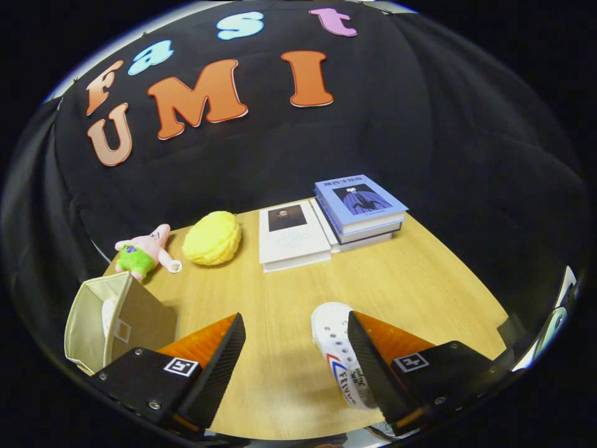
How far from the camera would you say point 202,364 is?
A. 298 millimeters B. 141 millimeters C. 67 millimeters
C
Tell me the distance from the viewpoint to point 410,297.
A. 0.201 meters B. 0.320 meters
B
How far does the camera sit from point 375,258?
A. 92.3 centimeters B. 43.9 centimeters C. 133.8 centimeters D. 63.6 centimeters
B
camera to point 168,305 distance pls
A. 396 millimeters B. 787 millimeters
A
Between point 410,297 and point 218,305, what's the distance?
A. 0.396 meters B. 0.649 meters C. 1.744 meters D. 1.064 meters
A
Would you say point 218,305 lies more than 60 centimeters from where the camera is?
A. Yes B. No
B
